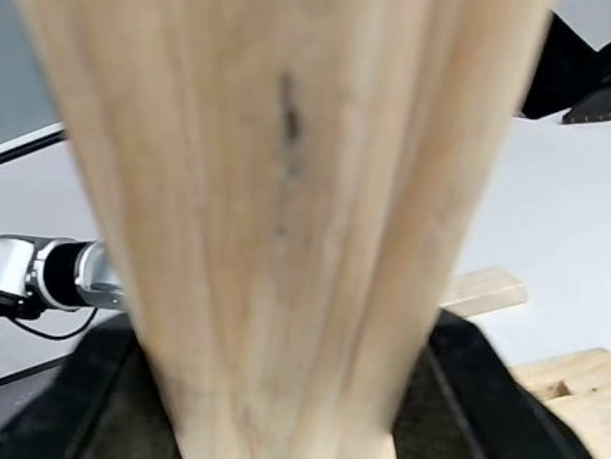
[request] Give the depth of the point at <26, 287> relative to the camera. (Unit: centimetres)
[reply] 36.3
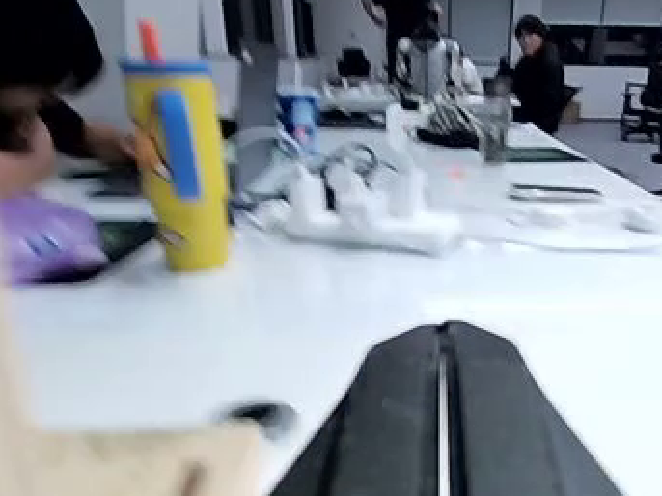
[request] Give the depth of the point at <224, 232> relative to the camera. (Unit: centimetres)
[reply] 69.9
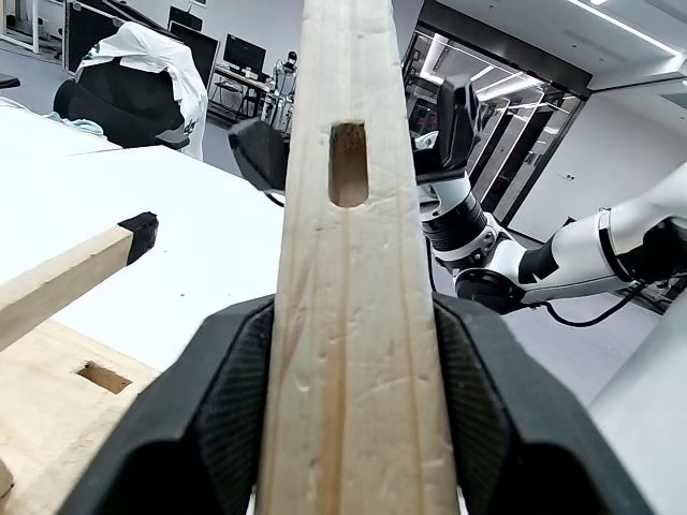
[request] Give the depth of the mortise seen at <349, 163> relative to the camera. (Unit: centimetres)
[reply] 10.2
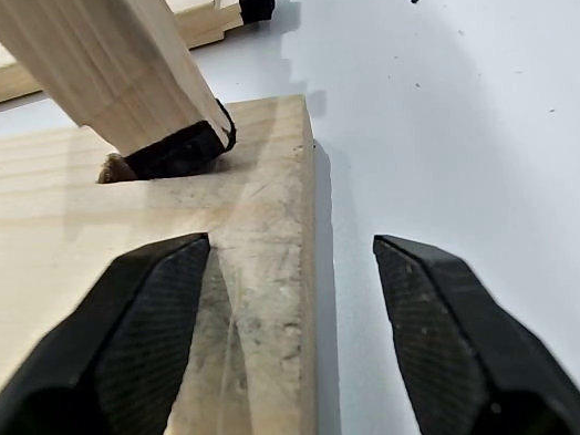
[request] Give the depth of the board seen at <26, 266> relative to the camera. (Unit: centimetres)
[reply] 10.6
